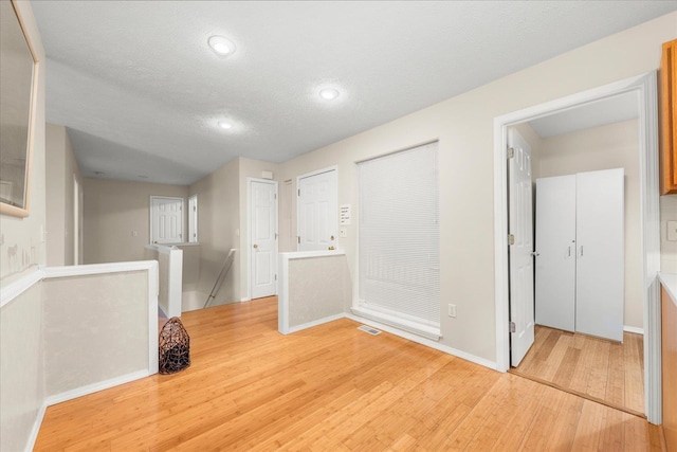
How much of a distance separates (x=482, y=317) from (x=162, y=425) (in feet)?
8.13

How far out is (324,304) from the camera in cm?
342

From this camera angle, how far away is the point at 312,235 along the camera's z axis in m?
4.24

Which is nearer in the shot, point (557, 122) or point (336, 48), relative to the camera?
point (336, 48)

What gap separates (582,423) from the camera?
1606mm

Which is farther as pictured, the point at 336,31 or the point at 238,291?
the point at 238,291

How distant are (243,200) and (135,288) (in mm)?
2600

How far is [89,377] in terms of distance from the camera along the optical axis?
1938 millimetres

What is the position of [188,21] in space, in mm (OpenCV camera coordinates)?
(-901, -1229, 1589)

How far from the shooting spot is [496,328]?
2219mm

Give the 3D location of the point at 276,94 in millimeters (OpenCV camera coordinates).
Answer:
(-578, -1225, 2465)

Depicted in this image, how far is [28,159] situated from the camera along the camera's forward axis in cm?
135

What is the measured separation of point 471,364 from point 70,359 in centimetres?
311

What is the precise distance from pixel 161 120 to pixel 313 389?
3.23 metres

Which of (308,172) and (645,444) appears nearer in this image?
(645,444)

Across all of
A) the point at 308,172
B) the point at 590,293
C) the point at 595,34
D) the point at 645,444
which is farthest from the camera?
the point at 308,172

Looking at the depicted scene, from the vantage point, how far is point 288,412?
1.72 meters

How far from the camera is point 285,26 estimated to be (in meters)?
1.65

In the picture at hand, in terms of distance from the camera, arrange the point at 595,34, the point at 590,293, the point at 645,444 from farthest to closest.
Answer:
the point at 590,293, the point at 595,34, the point at 645,444

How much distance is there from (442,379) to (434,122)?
2.34m

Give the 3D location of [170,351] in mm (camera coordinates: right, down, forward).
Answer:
(-1425, 1070, 2242)

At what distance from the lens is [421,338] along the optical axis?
2750 mm

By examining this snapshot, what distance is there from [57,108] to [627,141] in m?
6.23
